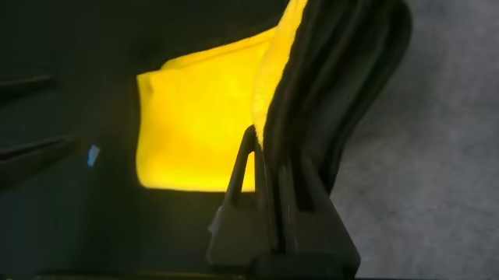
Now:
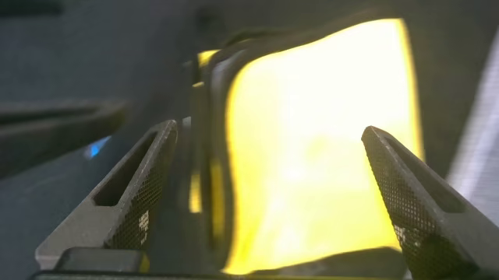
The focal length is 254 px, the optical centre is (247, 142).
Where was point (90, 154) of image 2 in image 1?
[89, 163]
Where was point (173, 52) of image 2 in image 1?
[126, 83]
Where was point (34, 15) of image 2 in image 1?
[44, 74]
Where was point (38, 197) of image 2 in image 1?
[66, 199]
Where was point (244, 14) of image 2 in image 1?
[165, 44]
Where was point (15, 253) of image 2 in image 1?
[60, 237]
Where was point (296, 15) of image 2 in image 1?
[197, 37]
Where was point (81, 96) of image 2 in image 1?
[78, 126]
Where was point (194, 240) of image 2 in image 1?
[154, 213]
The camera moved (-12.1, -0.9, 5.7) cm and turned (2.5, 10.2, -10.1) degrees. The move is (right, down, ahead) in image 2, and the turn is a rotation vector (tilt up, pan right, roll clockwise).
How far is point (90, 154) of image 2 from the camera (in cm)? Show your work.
Match in image 1: (89, 163)
Lens distortion: small
Corrected for the turn = (89, 163) rotated by (-2.5, -10.2, 10.1) degrees = (15, 141)
Disparity in x = 15 - 90 = -75 px
Pixels from centre = 15 - 247 = -232 px
Depth = (focal length * move right - pixels from centre * move ahead) / disparity = (254 * (-12.1) - (-232) * 5.7) / (-75) = (-3073.4 - (-1322.4)) / (-75) = -1751 / (-75) = 23.3 cm
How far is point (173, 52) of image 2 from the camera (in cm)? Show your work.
Match in image 1: (126, 83)
Lens distortion: small
Corrected for the turn = (126, 83) rotated by (-2.5, -10.2, 10.1) degrees = (80, 63)
Disparity in x = 80 - 173 = -93 px
Pixels from centre = 80 - 247 = -167 px
Depth = (focal length * move right - pixels from centre * move ahead) / disparity = (254 * (-12.1) - (-167) * 5.7) / (-93) = (-3073.4 - (-951.9)) / (-93) = -2121.5 / (-93) = 22.8 cm
